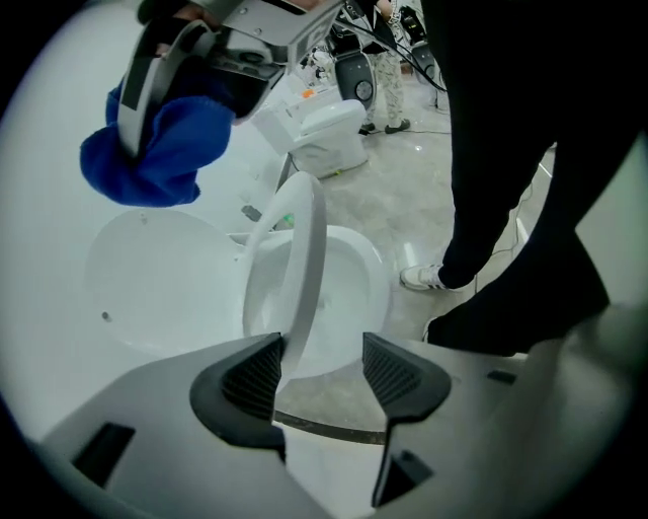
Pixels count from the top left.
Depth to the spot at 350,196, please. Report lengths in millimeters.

965 mm

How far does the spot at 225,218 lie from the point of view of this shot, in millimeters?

756 mm

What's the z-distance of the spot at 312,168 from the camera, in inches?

44.4 in

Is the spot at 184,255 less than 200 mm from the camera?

No

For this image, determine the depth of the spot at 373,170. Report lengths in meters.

0.972 m

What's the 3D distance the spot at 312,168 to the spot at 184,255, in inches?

44.0 in

